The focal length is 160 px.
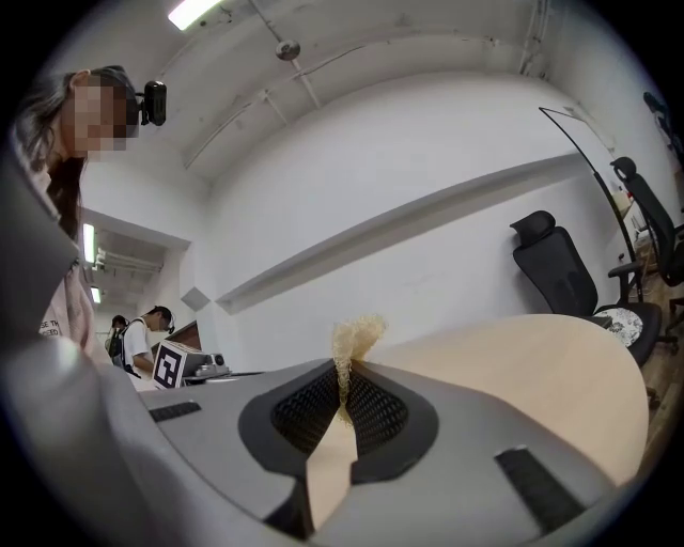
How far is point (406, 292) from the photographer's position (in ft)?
2.923

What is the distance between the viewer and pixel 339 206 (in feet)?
3.136

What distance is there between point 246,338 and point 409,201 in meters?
1.594

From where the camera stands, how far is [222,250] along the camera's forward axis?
128.7 centimetres

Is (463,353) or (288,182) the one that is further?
(288,182)

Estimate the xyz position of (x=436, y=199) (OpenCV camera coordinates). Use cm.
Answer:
(56.3, -46.4, 84.3)

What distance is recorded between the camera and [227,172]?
1518 millimetres

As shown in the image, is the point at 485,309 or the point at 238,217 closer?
the point at 485,309

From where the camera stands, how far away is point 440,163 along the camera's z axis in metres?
0.787

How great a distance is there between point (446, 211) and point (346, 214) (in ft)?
2.062

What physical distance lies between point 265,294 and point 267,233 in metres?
0.476

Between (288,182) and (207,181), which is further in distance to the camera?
(207,181)

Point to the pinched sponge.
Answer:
(353,341)

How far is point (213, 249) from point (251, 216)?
1.956 ft

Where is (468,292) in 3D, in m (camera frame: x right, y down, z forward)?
(0.713, 0.092, 0.781)

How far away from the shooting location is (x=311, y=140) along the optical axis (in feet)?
3.749

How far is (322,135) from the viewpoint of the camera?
3.663 feet

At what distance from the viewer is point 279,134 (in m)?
1.314
